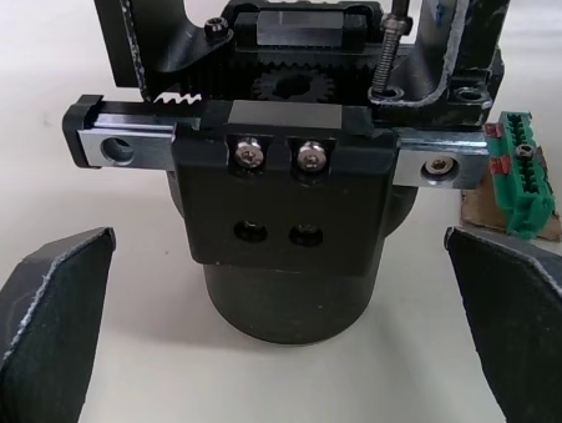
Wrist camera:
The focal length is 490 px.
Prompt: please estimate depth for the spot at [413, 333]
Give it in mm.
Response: Estimated at 131 millimeters.

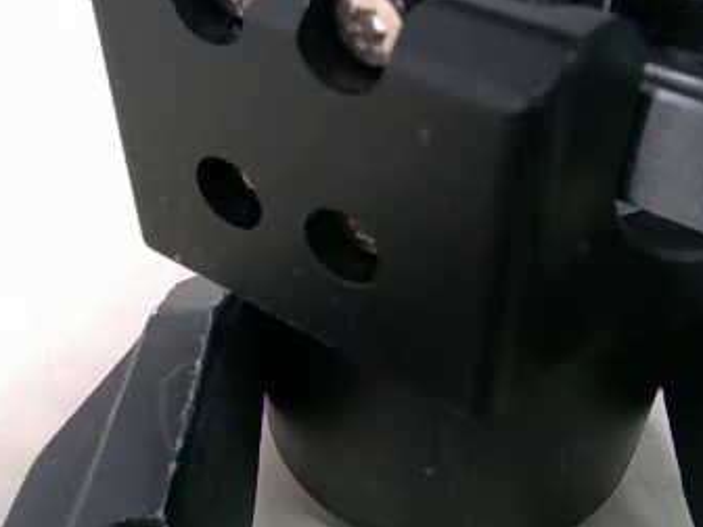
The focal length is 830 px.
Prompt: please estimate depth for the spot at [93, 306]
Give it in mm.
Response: Estimated at 121 millimeters.

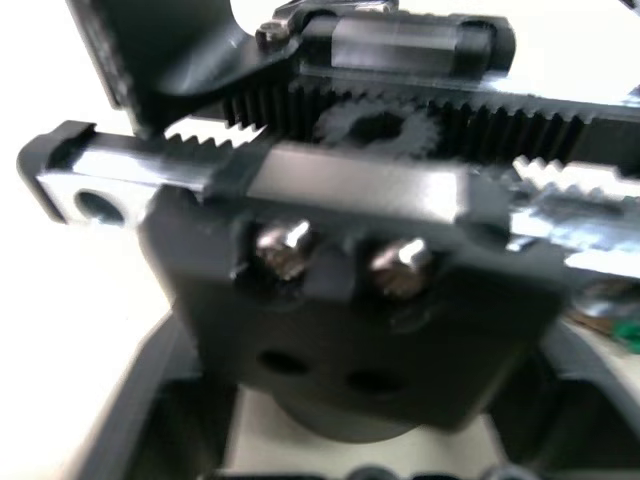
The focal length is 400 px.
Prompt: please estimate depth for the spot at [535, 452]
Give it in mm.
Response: Estimated at 63 millimeters.

